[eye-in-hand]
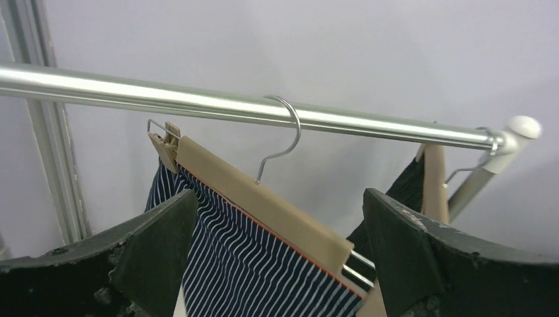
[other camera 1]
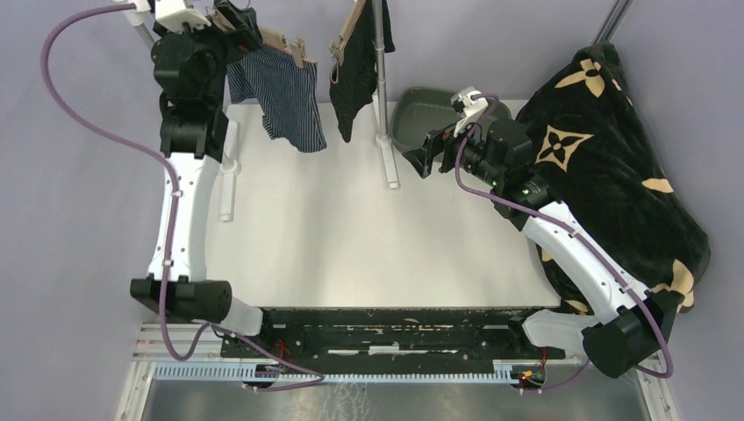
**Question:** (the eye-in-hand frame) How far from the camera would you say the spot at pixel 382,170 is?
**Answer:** about 57.1 cm

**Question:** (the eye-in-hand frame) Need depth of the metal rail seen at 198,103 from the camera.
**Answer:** about 18.8 cm

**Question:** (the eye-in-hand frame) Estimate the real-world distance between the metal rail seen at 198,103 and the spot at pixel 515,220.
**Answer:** about 79.4 cm

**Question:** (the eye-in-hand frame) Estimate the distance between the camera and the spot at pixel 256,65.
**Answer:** about 43.9 cm

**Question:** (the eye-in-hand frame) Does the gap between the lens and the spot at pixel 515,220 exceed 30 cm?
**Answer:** yes

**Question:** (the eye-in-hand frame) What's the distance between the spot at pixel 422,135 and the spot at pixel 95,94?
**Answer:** about 24.9 cm

